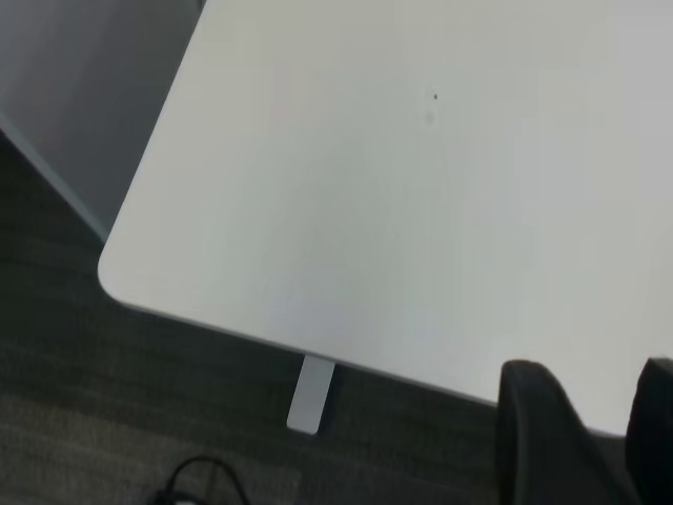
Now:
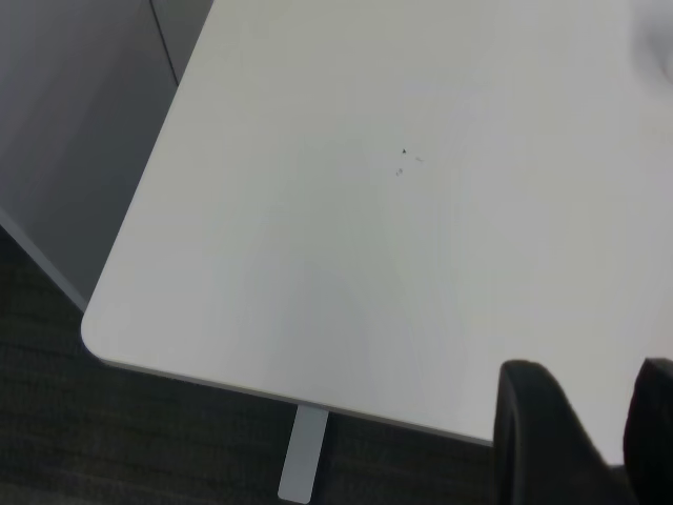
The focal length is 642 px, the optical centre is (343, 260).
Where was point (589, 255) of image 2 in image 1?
[619, 220]
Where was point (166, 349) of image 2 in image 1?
[182, 296]
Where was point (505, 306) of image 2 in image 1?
[527, 270]
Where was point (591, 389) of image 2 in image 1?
[609, 360]
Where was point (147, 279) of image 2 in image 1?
[164, 223]
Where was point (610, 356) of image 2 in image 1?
[632, 326]
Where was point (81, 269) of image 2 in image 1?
[97, 198]
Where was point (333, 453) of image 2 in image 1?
[342, 387]
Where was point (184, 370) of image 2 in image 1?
[199, 319]
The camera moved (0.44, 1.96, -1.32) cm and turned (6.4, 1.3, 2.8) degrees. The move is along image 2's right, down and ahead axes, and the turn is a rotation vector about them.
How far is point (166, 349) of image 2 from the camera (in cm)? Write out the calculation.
Match in image 1: (182, 296)
Lens distortion: small
With the camera's turn undone = (182, 296) rotated by (-6.4, -1.3, -2.8) degrees = (168, 378)
Disparity in y = 378 - 349 = 29 px
Pixels from centre = 378 - 260 = 118 px
Depth = (focal length × move down - pixels from centre × move ahead) / disparity = (642 × 1.96 - 118 × (-1.32)) / 29 = (1258.32 - (-155.76)) / 29 = 1414.08 / 29 = 48.8 cm
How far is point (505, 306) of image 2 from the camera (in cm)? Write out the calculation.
Match in image 1: (527, 270)
Lens distortion: small
With the camera's turn undone = (527, 270) rotated by (-6.4, -1.3, -2.8) degrees = (515, 333)
Disparity in y = 333 - 306 = 27 px
Pixels from centre = 333 - 260 = 73 px
Depth = (focal length × move down - pixels from centre × move ahead) / disparity = (642 × 1.96 - 73 × (-1.32)) / 27 = (1258.32 - (-96.36)) / 27 = 1354.68 / 27 = 50.2 cm
